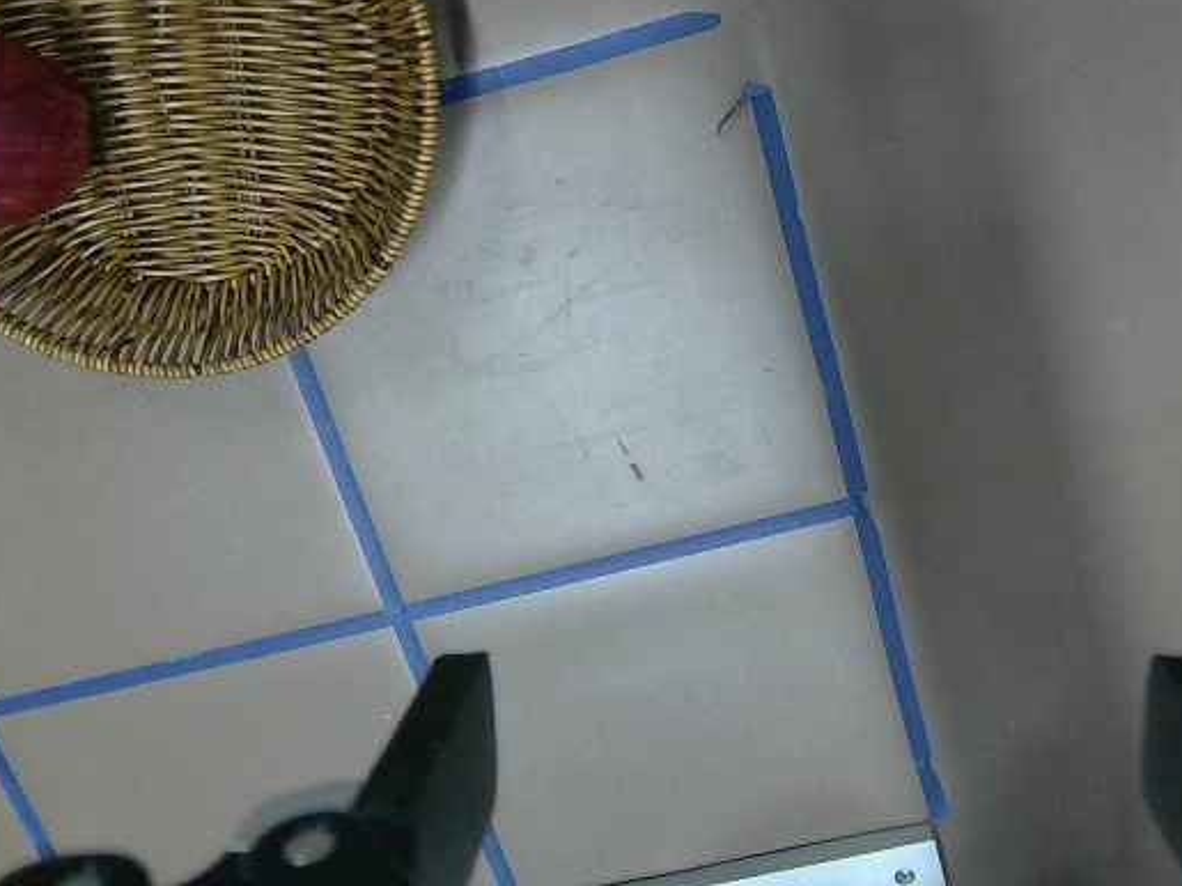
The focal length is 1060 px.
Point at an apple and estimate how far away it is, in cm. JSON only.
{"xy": [26, 106], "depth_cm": 40.5}
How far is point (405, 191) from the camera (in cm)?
44.0
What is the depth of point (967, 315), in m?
0.486
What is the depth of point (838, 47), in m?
0.454
